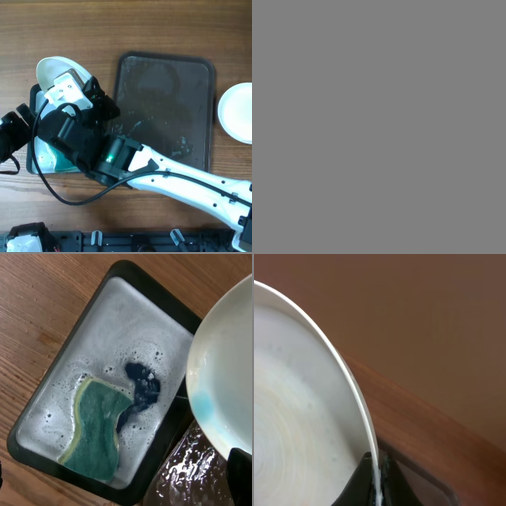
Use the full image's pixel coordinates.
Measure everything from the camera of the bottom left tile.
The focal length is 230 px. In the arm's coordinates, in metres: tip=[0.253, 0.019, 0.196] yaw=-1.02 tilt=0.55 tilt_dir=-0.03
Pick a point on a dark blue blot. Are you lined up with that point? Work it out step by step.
Dark blue blot: pixel (141, 387)
Where the gripper would land: (61, 405)
Gap right in the image ≈ 0.112 m
Gap up in the image ≈ 0.023 m
Image right, in the arm's axes = (cos(yaw), sin(yaw)) = (cos(-1.02), sin(-1.02)) = (0.523, -0.852)
Image up, in the arm's axes = (-sin(yaw), cos(yaw)) = (0.852, 0.523)
Move = gap right * image right + gap up * image up = 0.112 * (0.523, -0.852) + 0.023 * (0.852, 0.523) = (0.078, -0.083) m
Goal = tip + move = (0.253, 0.019) + (0.078, -0.083) = (0.331, -0.064) m
Length of the move = sqrt(0.078^2 + (-0.083)^2) = 0.114 m
Lined up (within 0.02 m)? 0.114 >= 0.02, so no
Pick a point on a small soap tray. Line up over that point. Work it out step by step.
Small soap tray: pixel (40, 404)
Where the gripper would land: (61, 405)
Gap right in the image ≈ -0.027 m
Gap up in the image ≈ 0.001 m
Image right, in the arm's axes = (cos(yaw), sin(yaw)) = (cos(-1.02), sin(-1.02)) = (0.523, -0.852)
Image up, in the arm's axes = (-sin(yaw), cos(yaw)) = (0.852, 0.523)
Move = gap right * image right + gap up * image up = -0.027 * (0.523, -0.852) + 0.001 * (0.852, 0.523) = (-0.013, 0.024) m
Goal = tip + move = (0.253, 0.019) + (-0.013, 0.024) = (0.240, 0.043) m
Length of the move = sqrt((-0.013)^2 + 0.024^2) = 0.027 m
Already lined up (within 0.02 m)? 0.027 >= 0.02, so no
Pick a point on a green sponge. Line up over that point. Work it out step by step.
Green sponge: pixel (96, 429)
Where the gripper would land: (61, 405)
Gap right in the image ≈ 0.041 m
Gap up in the image ≈ -0.030 m
Image right, in the arm's axes = (cos(yaw), sin(yaw)) = (cos(-1.02), sin(-1.02)) = (0.523, -0.852)
Image up, in the arm's axes = (-sin(yaw), cos(yaw)) = (0.852, 0.523)
Move = gap right * image right + gap up * image up = 0.041 * (0.523, -0.852) + (-0.030) * (0.852, 0.523) = (-0.004, -0.051) m
Goal = tip + move = (0.253, 0.019) + (-0.004, -0.051) = (0.249, -0.032) m
Length of the move = sqrt((-0.004)^2 + (-0.051)^2) = 0.051 m
Already lined up (within 0.02 m)? 0.051 >= 0.02, so no
